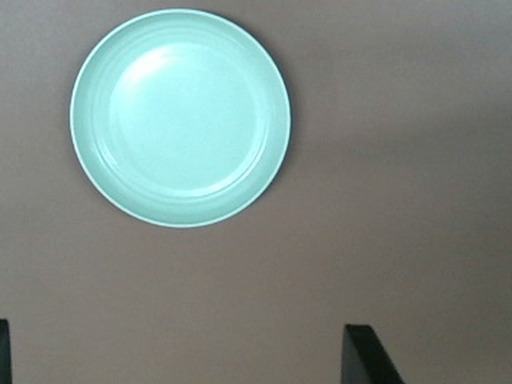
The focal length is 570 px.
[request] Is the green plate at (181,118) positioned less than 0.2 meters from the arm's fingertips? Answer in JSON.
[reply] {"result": false}
